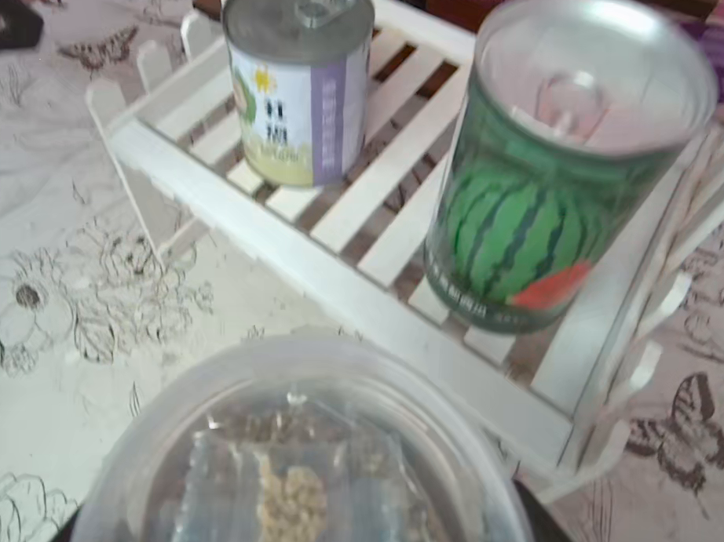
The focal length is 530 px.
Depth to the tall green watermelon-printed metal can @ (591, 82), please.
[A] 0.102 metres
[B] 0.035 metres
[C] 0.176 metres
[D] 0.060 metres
C
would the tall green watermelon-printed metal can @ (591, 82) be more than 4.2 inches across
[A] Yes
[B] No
B
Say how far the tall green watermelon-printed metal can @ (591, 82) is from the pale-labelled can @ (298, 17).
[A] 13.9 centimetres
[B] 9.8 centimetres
A
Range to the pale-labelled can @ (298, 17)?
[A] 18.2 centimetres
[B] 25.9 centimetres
B
